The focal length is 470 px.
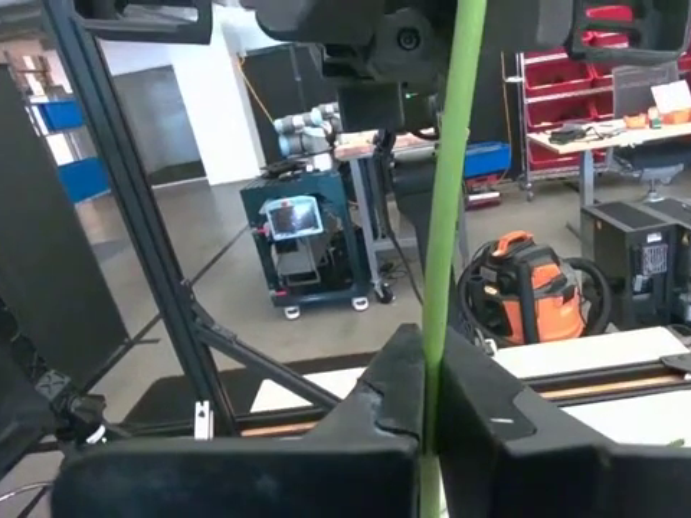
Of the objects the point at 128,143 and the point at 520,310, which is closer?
the point at 128,143

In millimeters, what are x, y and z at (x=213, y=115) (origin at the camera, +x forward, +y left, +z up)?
(4898, 1336, 1468)

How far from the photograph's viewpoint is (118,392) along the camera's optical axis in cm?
257.4

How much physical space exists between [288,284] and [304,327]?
1.133 feet

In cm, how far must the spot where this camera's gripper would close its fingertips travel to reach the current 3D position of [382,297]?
278.5

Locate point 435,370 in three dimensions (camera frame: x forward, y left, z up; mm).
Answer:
(86, -17, -21)

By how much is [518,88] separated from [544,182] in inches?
35.28

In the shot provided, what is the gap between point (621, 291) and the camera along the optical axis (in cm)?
206.2

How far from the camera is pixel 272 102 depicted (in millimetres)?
4573

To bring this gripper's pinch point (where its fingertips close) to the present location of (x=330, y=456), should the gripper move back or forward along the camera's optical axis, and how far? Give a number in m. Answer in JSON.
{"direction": "back", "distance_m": 0.073}

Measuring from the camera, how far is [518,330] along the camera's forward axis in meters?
1.83

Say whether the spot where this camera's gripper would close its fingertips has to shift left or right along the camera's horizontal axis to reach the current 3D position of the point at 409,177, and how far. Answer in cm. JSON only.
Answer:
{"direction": "right", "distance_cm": 5.3}

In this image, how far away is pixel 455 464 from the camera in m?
0.08

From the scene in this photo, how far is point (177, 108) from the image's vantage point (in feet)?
16.16

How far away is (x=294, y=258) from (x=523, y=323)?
1534 millimetres

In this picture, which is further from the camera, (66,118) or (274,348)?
(66,118)

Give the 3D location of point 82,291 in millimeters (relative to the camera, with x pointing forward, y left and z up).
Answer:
(2816, 1510, -187)

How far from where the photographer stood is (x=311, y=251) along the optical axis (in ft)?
9.53

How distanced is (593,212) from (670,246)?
1.364ft

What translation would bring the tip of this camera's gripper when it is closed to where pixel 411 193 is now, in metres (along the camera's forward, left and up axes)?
(0.419, -0.055, 0.094)

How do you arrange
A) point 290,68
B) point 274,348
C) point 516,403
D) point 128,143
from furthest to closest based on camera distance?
point 290,68
point 274,348
point 128,143
point 516,403

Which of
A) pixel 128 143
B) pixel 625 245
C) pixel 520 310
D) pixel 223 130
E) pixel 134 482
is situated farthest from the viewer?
pixel 223 130

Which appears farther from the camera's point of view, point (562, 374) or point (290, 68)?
point (290, 68)

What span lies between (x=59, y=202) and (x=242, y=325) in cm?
124.3

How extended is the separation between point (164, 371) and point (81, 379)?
434 millimetres

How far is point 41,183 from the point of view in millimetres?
2662

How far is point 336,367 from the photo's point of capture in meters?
2.33
